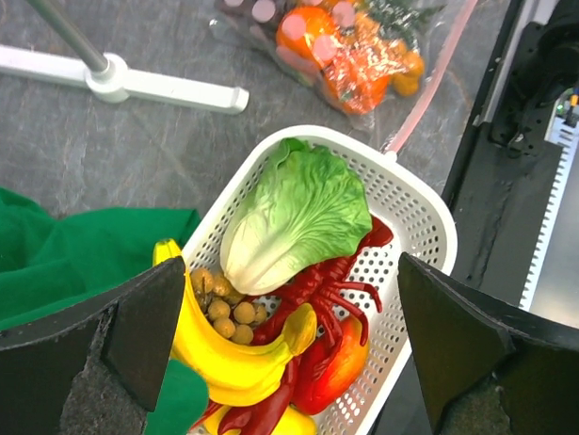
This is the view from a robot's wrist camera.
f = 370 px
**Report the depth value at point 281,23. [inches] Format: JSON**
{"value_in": 16.1}

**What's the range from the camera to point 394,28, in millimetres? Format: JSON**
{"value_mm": 429}

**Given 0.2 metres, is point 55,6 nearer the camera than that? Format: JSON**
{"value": false}

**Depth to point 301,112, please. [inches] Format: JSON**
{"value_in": 19.6}

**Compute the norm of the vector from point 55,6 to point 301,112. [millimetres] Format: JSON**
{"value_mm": 289}

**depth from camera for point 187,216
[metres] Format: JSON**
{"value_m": 0.456}

